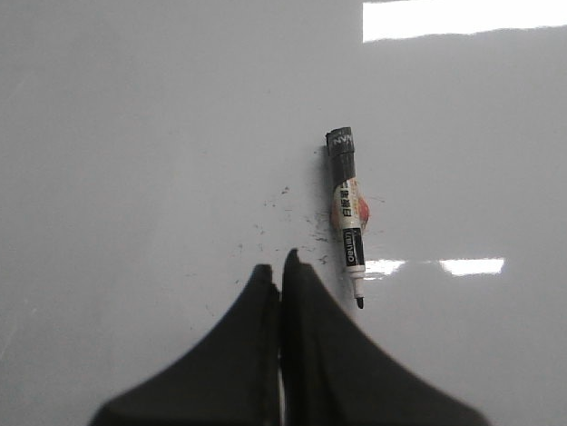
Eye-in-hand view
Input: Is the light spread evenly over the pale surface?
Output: No, most of it is a dull grey, but there are bright white glare patches on the right side.
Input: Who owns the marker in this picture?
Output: Can't tell from the photo.
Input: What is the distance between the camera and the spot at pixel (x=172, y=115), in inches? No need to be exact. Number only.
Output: 15
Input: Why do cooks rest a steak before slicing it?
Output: Resting helps the meat hold on to more of its juices when it is cut.
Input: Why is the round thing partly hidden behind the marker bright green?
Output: It isn't green; the round thing behind the marker looks reddish.
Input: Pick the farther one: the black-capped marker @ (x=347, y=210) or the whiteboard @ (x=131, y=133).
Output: whiteboard
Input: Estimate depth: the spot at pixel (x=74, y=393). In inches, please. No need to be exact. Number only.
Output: 14
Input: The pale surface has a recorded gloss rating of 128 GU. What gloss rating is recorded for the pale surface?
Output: Its recorded gloss rating is 128 GU.
